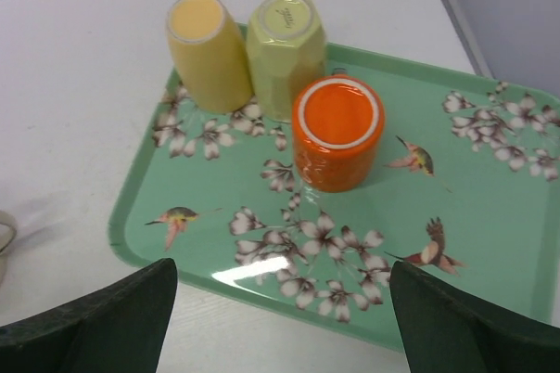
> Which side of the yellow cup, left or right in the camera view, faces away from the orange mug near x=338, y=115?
left
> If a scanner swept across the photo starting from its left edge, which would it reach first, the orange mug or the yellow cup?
the yellow cup
